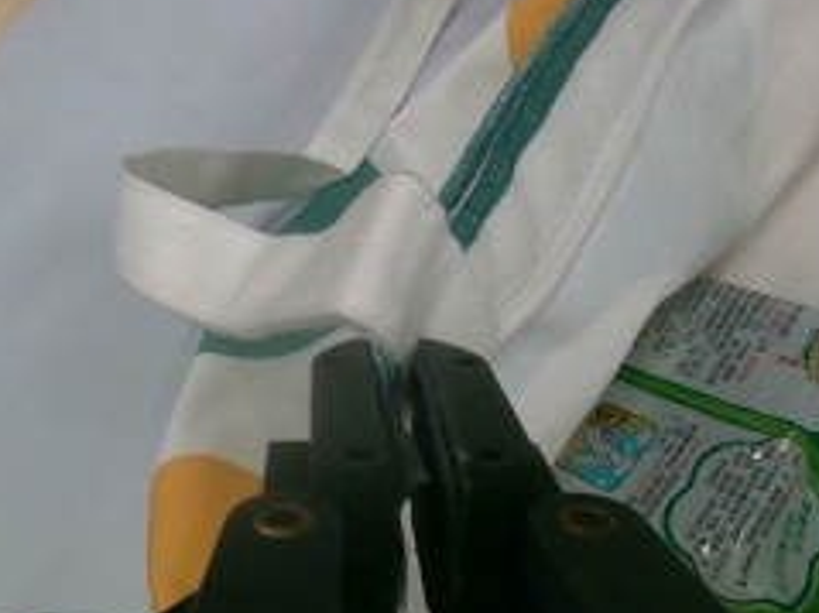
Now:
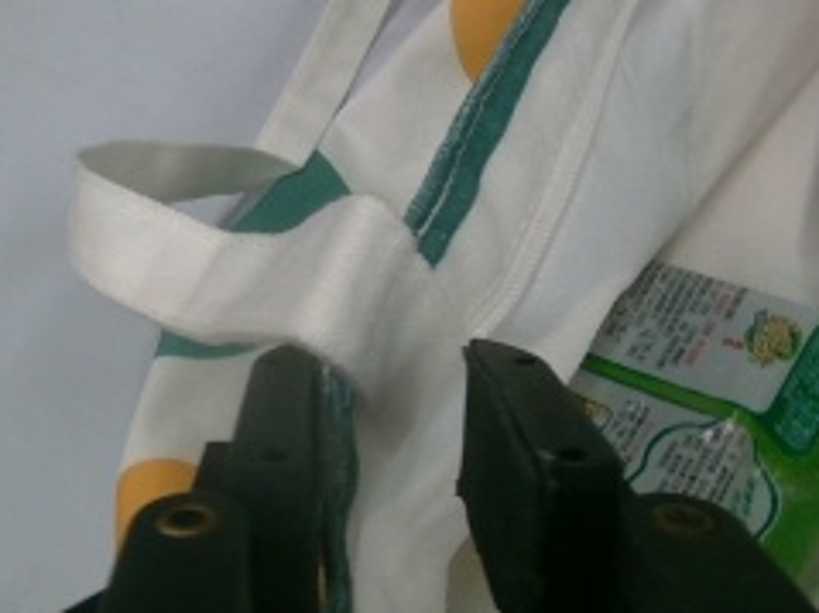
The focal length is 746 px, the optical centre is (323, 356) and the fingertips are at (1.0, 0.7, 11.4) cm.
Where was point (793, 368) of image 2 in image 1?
out of view
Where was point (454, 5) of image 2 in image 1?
[510, 20]
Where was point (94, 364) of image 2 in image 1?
[125, 362]
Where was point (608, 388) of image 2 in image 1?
[653, 403]
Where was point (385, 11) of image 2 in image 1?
[441, 24]
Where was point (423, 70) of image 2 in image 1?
[476, 82]
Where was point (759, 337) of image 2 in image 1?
[815, 355]
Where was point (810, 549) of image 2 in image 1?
out of view
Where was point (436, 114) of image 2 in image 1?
[479, 113]
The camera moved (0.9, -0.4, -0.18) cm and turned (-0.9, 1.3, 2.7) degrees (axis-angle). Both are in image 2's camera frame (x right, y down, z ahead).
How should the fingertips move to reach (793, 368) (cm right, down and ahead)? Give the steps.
Match in image 1: out of view, so can't triangulate
Depth ≈ 22.8 cm
Right of the camera = (x - centre x) × depth / focal length = (793 - 323) × 22.8 / 746 = 14.4 cm
Down from the camera = (y - centre y) × depth / focal length = (368 - 356) × 22.8 / 746 = 0.4 cm
From the fingertips = (right, down, depth) - fingertips = (14.4, 0.4, 22.8) - (1.0, 0.7, 11.4) = (13.4, -0.3, 11.4) cm
Between the fingers? no
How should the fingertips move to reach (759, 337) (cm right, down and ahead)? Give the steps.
Match in image 1: (815, 355)
Lens distortion: small
With the camera's turn undone = (815, 355) rotated by (0.9, -1.3, -2.7) degrees = (790, 321)
Parallax in x = 790 - 759 = 31 px
Pixels from centre = 790 - 323 = 467 px
Depth = (focal length × move right - pixels from centre × move ahead) / parallax = (746 × 0.9 - 467 × (-0.18)) / 31 = (671.4 - (-84.06)) / 31 = 755.46 / 31 = 24.4 cm
Right of the camera = (x - centre x) × depth / focal length = (759 - 323) × 24.4 / 746 = 14.3 cm
Down from the camera = (y - centre y) × depth / focal length = (337 - 356) × 24.4 / 746 = -0.6 cm
From the fingertips = (right, down, depth) - fingertips = (14.3, -0.6, 24.4) - (1.0, 0.7, 11.4) = (13.3, -1.3, 13.0) cm
Between the fingers? no
